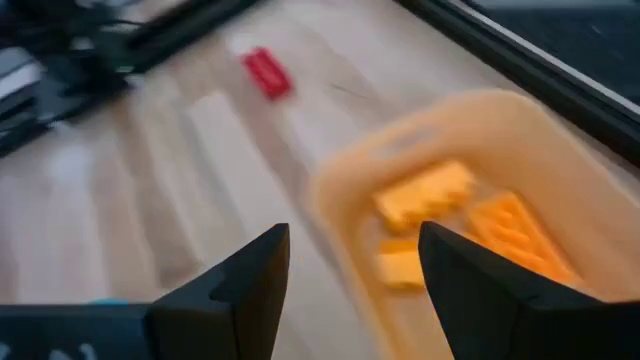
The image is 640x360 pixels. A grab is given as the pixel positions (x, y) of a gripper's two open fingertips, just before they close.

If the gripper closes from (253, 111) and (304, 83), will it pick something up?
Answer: No

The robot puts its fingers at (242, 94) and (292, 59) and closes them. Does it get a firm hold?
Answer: Yes

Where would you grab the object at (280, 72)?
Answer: [[248, 90], [287, 63]]

